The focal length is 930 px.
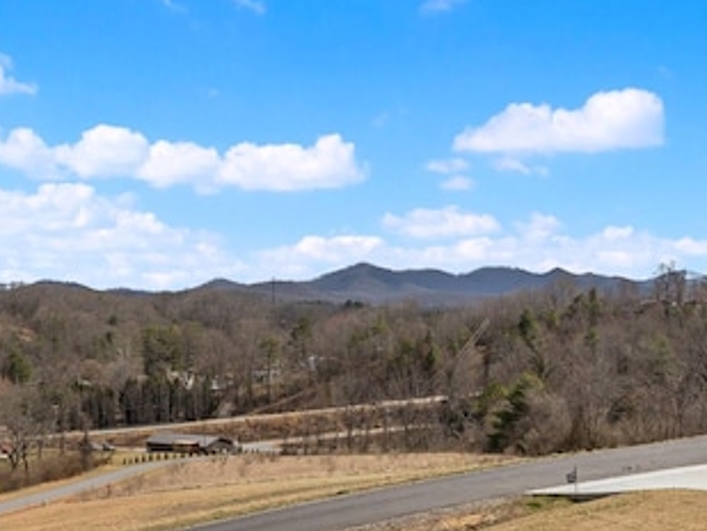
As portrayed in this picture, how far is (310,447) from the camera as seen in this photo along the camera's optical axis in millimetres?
61856

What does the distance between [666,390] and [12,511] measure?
31340mm

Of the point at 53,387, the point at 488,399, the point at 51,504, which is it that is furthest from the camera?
the point at 53,387

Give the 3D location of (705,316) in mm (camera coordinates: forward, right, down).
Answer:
(64858, 25574, 3673)

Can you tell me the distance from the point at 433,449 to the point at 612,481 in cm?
3923

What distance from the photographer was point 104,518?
86.8 ft

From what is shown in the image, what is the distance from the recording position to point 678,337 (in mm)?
57342

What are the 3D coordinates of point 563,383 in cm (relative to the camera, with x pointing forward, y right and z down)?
(5019, 1169, 654)

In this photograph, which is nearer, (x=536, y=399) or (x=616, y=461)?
(x=616, y=461)

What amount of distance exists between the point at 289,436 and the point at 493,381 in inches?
680

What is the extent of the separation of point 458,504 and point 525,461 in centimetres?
862

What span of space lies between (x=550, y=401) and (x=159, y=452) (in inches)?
1249

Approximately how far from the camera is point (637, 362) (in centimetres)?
5295

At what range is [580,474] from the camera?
2131cm

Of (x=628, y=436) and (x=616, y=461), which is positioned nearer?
(x=616, y=461)

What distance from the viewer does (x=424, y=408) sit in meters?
68.1

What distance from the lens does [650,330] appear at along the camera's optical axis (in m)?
63.2

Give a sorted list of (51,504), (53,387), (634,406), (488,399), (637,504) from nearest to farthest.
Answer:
(637,504)
(51,504)
(634,406)
(488,399)
(53,387)

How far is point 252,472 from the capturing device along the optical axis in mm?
43281

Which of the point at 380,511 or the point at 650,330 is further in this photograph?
the point at 650,330

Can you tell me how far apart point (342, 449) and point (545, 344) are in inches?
724

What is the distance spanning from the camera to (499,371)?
69145 mm

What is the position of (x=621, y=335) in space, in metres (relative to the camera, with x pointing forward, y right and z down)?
(62.92, 18.69, 4.84)
